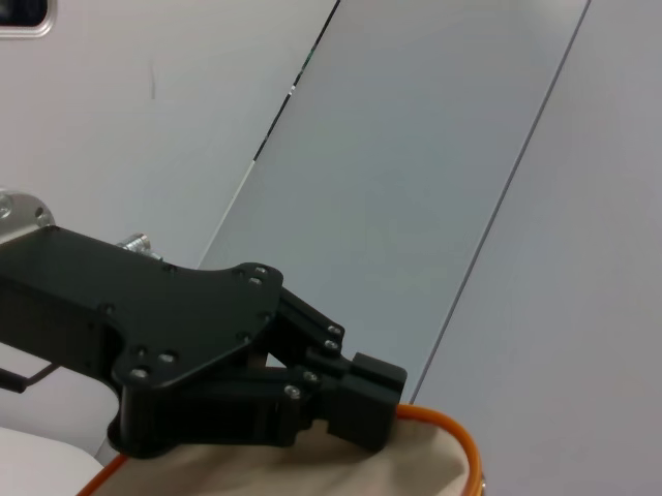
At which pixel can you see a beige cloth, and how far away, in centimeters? 341,470, 19.8 cm
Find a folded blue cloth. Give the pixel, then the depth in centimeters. I can't see the folded blue cloth here.
